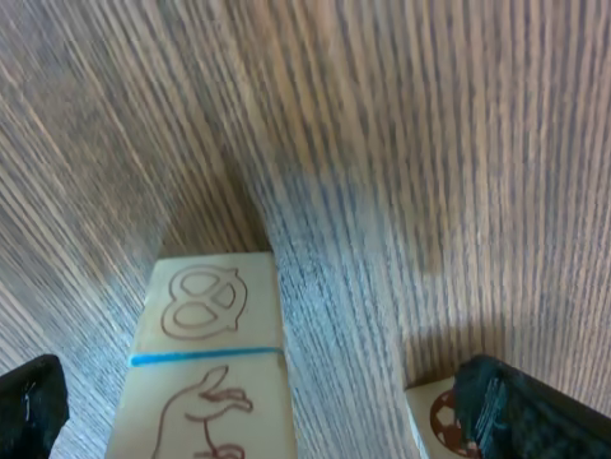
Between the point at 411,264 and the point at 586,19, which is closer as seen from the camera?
the point at 586,19

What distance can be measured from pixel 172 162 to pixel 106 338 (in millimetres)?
58

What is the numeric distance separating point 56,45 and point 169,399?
2.60 inches

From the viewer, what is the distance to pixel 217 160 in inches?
3.43

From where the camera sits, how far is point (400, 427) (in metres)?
0.150

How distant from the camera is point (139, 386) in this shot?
2.68 inches

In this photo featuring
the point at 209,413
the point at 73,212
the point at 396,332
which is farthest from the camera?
the point at 396,332

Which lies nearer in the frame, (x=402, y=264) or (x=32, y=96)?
(x=32, y=96)

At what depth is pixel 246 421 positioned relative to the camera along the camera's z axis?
64 mm

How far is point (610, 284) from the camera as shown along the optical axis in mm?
121

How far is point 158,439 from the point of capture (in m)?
0.060

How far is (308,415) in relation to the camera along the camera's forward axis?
5.52 inches

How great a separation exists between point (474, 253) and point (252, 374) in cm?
6.8

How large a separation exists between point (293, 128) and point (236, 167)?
1.5 cm

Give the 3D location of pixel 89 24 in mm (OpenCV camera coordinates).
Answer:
(-39, -37, 70)

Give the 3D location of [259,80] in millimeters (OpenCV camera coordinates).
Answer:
(-9, -29, 80)

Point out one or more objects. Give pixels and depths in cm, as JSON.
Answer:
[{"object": "tower", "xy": [206, 334], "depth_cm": 7.8}]

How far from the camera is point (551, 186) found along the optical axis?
101 mm
